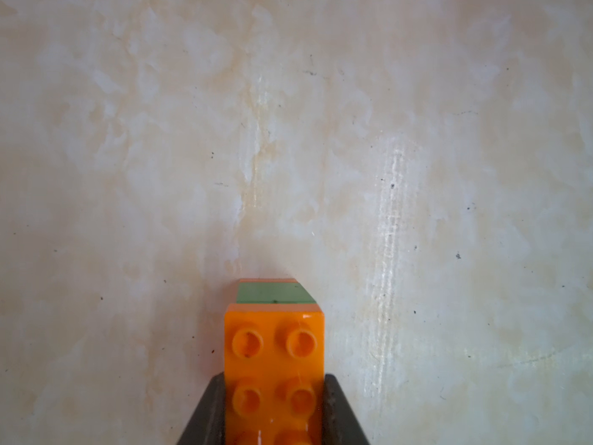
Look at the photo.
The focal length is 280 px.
[request] Report the depth value at the spot at (526,370).
[A] 38.1 centimetres
[B] 80.4 centimetres
[C] 18.1 centimetres
[reply] C
[request] how far away is the orange studded brick at pixel (274,351) from the camera in this shot
[A] 8.3 centimetres
[B] 18.5 centimetres
[C] 12.4 centimetres
[reply] A
[request] What is the distance between the camera and the spot at (187,281)?
[A] 7.2 centimetres
[B] 14.8 centimetres
[reply] B
[request] Of the spot at (51,90) and the spot at (542,370), which is a longer way from the camera?
[A] the spot at (542,370)
[B] the spot at (51,90)
[reply] A
[request] How far away from the viewer does the spot at (511,398) sit?
[A] 17.9 centimetres
[B] 11.1 centimetres
[reply] A
